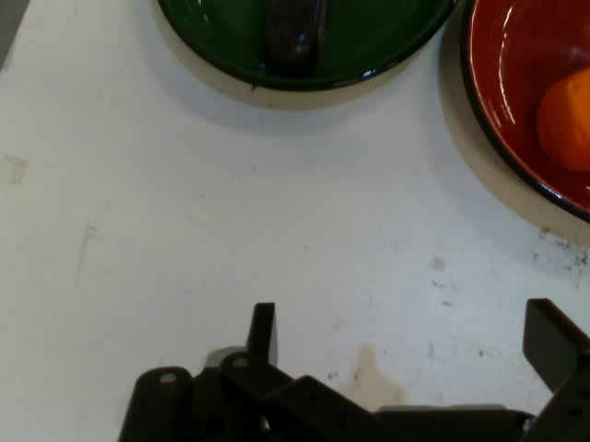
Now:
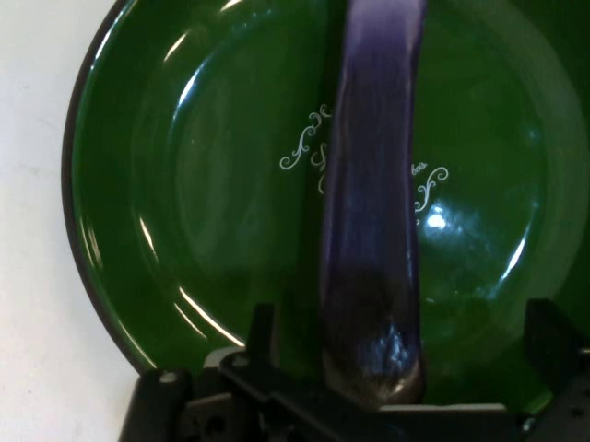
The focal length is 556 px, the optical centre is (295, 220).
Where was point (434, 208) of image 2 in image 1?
out of view
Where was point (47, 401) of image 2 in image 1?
[107, 55]
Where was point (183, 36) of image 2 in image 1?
out of view
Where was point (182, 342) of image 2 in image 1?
[192, 23]
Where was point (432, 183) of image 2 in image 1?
out of view
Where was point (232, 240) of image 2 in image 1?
out of view
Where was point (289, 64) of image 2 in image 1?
out of view
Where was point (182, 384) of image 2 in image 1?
on the gripper
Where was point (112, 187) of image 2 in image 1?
out of view
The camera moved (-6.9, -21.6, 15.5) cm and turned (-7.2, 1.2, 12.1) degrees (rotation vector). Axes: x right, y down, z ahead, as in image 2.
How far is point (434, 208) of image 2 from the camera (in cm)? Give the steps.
In image 1: out of view, so can't triangulate
Depth by eye ≈ 23.1 cm
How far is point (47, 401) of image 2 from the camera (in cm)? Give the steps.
In image 1: (107, 55)
Lens distortion: small
Corrected for the turn = (107, 55) rotated by (7.2, -1.2, -12.1) degrees = (46, 22)
Shift in y = 22 - 401 = -379 px
Pixels from centre = 22 - 220 = -198 px
Depth = (focal length × move down - pixels from centre × move ahead) / shift = (556 × (-21.6) - (-198) × 15.5) / (-379) = (-12009.6 - (-3069)) / (-379) = -8940.6 / (-379) = 23.6 cm
